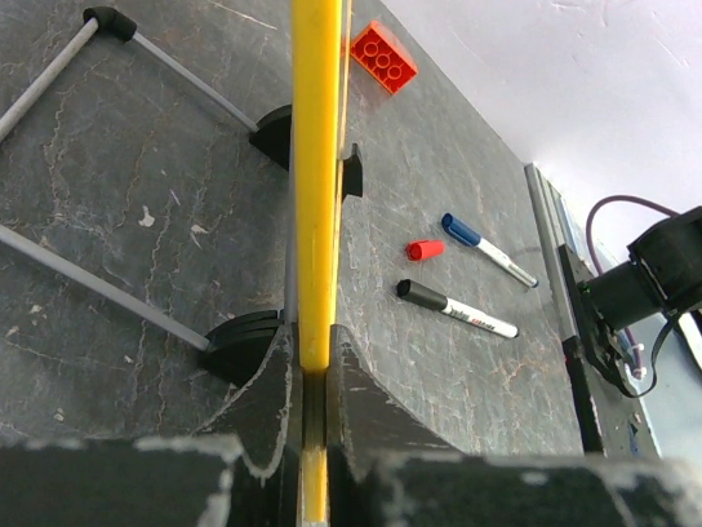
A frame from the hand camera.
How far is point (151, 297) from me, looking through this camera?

About 8.1 in from the camera.

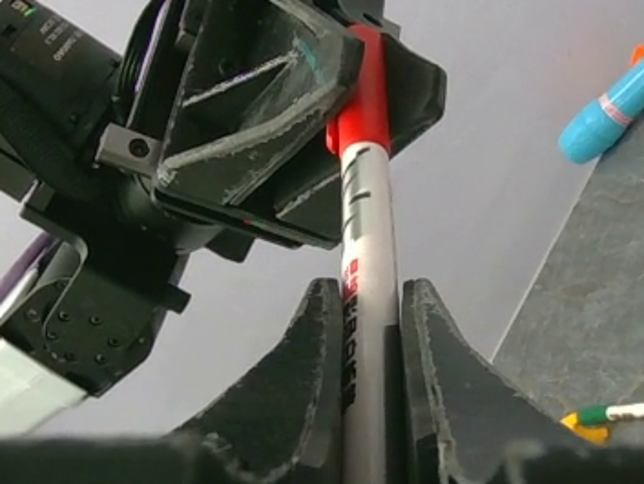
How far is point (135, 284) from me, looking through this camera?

About 13.3 in from the camera.

